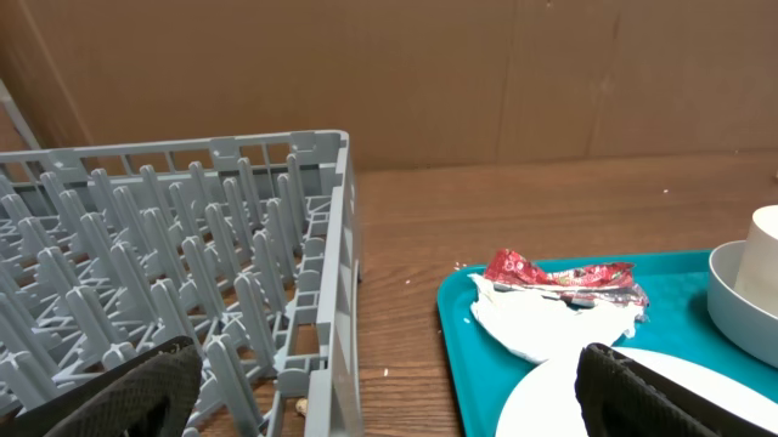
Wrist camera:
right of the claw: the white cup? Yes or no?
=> yes
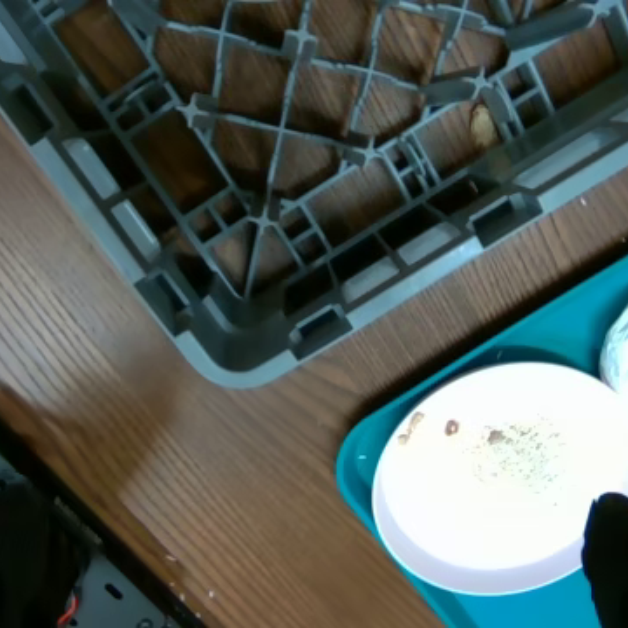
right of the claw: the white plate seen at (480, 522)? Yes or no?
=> yes
